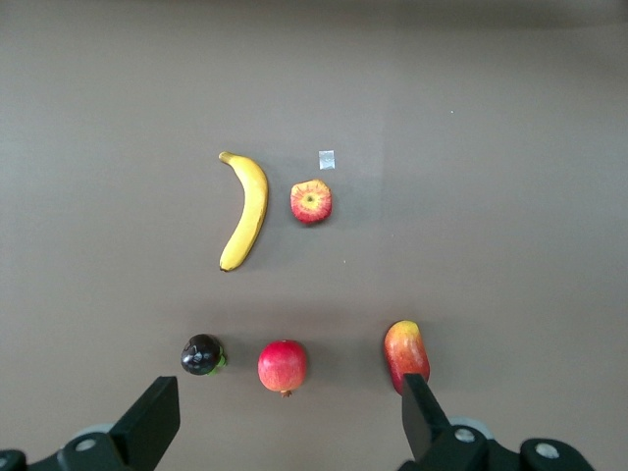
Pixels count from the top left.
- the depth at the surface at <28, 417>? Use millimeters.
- approx. 652 millimeters
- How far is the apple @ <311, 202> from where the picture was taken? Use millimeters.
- approx. 563 millimeters
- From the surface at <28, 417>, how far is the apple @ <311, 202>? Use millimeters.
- approx. 615 millimeters
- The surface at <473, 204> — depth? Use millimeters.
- approx. 616 millimeters
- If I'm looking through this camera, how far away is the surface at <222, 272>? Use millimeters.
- approx. 632 millimeters
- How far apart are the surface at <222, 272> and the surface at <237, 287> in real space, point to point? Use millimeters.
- approx. 36 millimeters
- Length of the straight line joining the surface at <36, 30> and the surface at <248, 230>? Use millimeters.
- approx. 475 millimeters
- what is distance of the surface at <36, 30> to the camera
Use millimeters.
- approx. 613 millimeters
